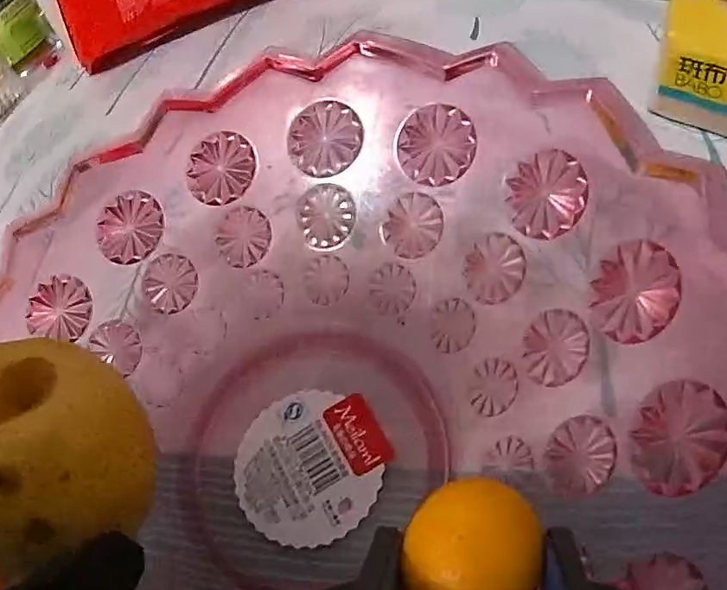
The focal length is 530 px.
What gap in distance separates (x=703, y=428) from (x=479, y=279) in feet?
0.289

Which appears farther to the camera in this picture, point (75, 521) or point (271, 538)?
point (271, 538)

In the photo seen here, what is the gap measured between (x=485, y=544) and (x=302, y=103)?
0.539 ft

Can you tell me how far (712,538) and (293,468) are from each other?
0.421 ft

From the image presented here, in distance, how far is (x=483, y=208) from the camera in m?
0.172

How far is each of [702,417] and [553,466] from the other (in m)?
0.047

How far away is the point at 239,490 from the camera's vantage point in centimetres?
17.1

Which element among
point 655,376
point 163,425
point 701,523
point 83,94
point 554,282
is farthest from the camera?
point 83,94

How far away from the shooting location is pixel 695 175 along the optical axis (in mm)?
118

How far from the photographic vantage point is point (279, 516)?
0.527 feet

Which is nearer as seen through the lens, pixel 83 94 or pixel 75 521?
pixel 75 521

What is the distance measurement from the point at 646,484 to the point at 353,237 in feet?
0.430

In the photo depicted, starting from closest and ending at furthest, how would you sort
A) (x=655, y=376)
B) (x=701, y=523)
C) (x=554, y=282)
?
(x=701, y=523)
(x=655, y=376)
(x=554, y=282)

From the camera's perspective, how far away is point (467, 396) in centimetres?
16.5

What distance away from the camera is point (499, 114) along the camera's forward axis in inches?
6.46

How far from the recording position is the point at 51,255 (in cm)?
18.6

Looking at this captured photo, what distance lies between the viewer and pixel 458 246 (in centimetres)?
17.7

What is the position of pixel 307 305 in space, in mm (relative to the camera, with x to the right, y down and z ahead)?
(-21, 4, 199)

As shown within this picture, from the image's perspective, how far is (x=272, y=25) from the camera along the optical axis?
363 millimetres

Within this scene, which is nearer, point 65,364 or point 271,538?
point 65,364

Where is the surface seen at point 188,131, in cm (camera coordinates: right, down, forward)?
(-7.1, -6.7, 19.7)

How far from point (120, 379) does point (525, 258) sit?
12.5 centimetres

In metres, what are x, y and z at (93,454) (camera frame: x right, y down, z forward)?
(-0.066, 0.033, 0.110)
